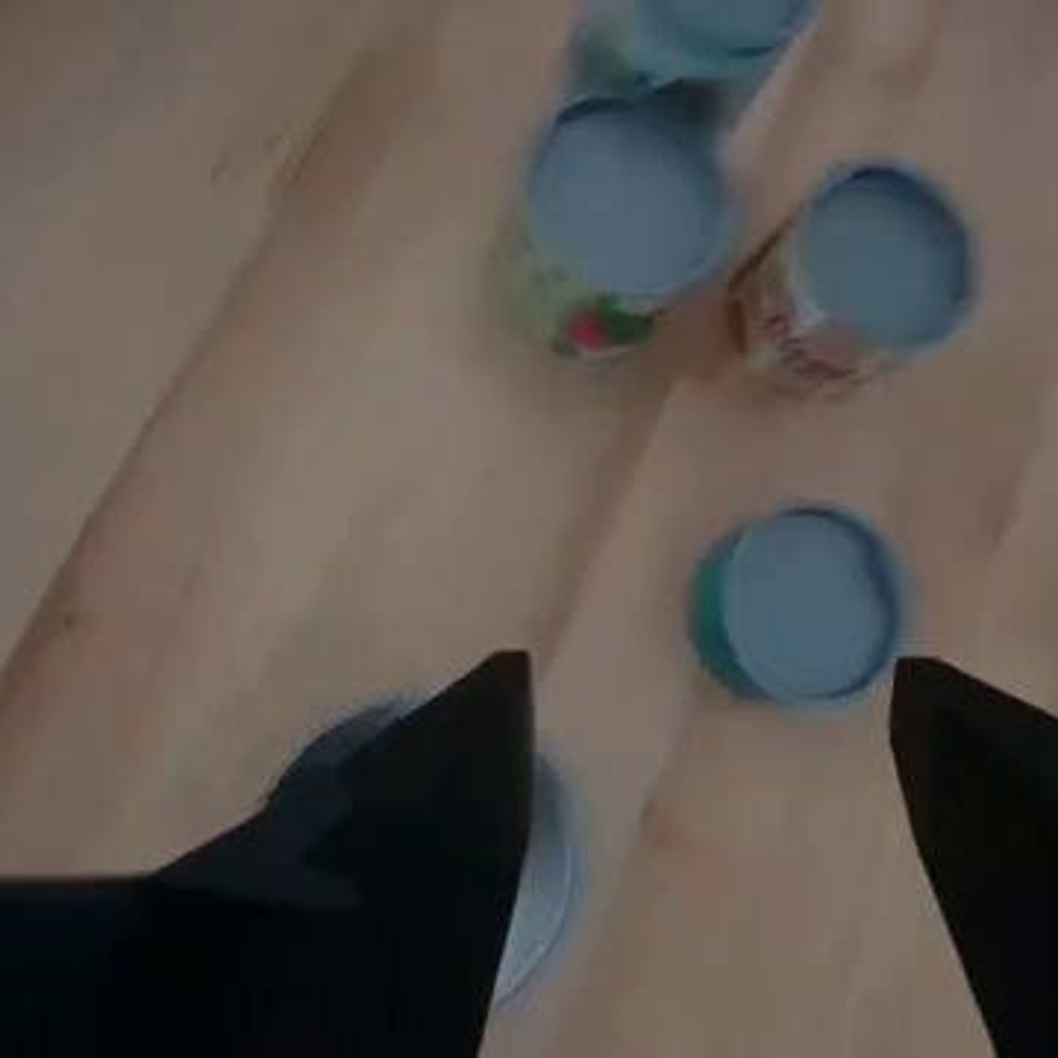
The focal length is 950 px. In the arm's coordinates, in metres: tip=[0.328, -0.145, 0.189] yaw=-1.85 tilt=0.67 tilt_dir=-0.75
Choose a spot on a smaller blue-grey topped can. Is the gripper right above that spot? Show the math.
Smaller blue-grey topped can: at (697, 48)
Spot straight below the gripper: (458, 739)
Gap right in the picture: about 0.043 m
Gap up in the picture: about 0.186 m
Picture right, in the arm's axes = (cos(yaw), sin(yaw)) = (cos(-1.85), sin(-1.85)) = (-0.276, -0.961)
Picture up, in the arm's axes = (-sin(yaw), cos(yaw)) = (0.961, -0.276)
Move = gap right * picture right + gap up * picture up = 0.043 * (-0.276, -0.961) + 0.186 * (0.961, -0.276) = (0.167, -0.093) m
New position = tip + move = (0.328, -0.145) + (0.167, -0.093) = (0.495, -0.238) m
Length of the move = sqrt(0.167^2 + (-0.093)^2) = 0.191 m
Lined up (within 0.02 m)? 0.191 >= 0.02, so no
